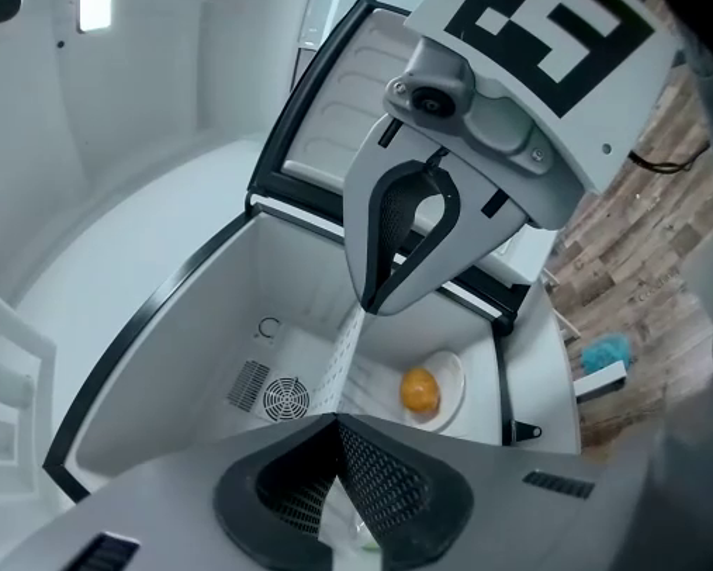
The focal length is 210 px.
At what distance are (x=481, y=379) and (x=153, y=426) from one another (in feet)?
1.434

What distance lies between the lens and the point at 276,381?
0.334 metres

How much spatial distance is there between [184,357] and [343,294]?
24.3 centimetres

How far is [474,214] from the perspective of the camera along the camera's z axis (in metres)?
0.094

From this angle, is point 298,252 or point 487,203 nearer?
point 487,203

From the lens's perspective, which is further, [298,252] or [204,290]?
[298,252]

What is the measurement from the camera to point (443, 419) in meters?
0.287

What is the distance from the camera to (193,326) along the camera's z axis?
0.203m

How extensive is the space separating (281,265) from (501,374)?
37.3 cm

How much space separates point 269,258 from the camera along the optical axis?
32.2 centimetres

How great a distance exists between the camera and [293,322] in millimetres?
400

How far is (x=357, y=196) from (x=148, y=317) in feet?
0.669

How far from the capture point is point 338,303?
1.163 ft

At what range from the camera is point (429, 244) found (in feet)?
0.358

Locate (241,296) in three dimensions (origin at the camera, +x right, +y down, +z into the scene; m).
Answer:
(-0.182, 0.014, 0.308)

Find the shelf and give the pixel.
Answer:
(343,356)

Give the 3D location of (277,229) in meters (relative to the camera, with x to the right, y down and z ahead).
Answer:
(-0.112, -0.082, 0.293)

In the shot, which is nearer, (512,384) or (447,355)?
(512,384)
